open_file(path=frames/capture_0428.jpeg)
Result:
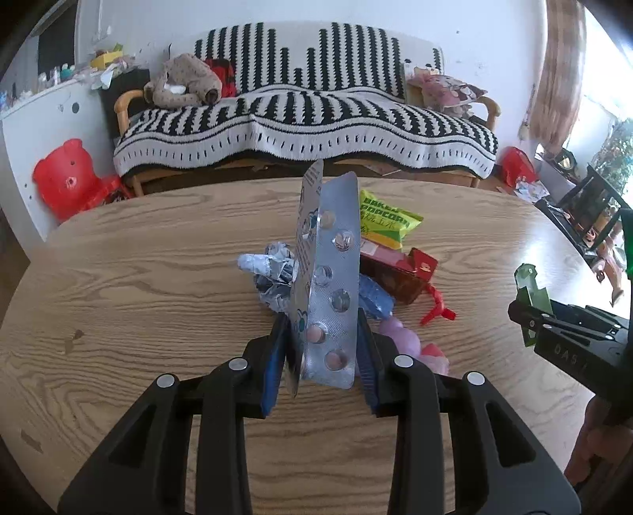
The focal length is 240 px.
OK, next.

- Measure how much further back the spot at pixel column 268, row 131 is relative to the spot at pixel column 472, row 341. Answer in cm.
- 52.5 cm
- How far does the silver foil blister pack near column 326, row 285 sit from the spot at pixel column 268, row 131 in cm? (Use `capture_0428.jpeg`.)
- 76.4 cm
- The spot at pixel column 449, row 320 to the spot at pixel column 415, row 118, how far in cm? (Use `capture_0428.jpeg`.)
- 82.9 cm
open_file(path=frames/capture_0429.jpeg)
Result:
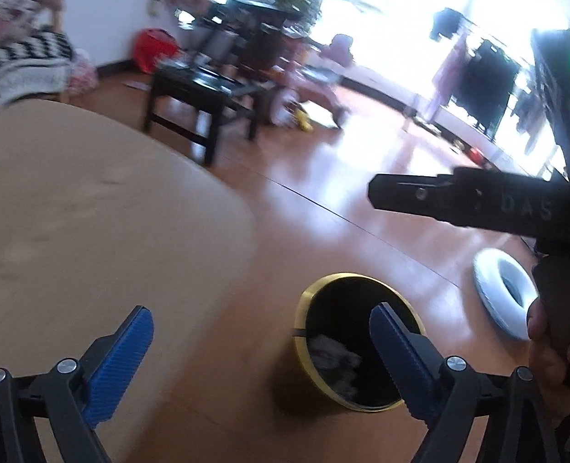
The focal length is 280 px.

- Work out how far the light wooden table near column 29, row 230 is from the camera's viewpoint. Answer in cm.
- 15.3 cm
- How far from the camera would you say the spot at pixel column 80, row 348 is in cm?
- 11.9 cm
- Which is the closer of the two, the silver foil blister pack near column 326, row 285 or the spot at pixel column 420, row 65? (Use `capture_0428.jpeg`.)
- the silver foil blister pack near column 326, row 285
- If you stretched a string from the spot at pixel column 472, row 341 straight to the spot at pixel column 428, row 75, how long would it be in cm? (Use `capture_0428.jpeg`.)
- 130.3 cm
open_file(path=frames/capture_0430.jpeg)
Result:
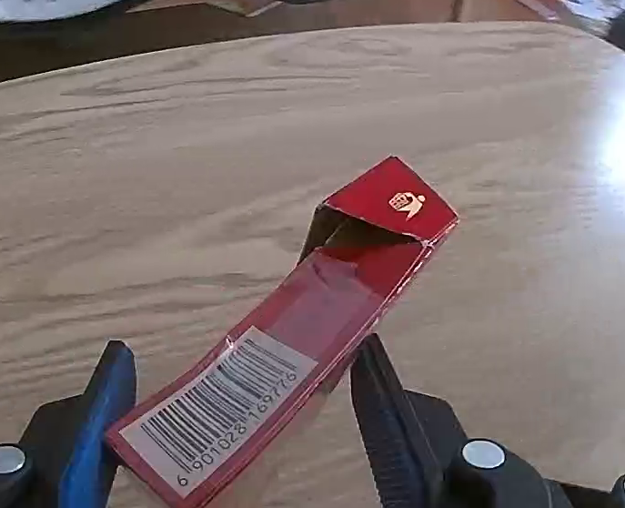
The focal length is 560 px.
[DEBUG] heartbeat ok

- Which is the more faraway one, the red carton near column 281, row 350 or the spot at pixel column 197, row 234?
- the spot at pixel column 197, row 234
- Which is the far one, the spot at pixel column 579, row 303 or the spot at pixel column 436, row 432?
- the spot at pixel column 579, row 303
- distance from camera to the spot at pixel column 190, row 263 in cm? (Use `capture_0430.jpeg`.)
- 26.6 cm
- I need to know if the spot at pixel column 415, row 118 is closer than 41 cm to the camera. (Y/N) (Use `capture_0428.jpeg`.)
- N
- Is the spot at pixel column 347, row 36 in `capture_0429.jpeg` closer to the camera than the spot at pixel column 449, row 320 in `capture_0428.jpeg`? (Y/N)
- N
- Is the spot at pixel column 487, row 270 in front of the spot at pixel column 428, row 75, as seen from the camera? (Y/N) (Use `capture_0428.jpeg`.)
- Y
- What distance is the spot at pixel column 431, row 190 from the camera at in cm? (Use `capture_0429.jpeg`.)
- 11.7 cm
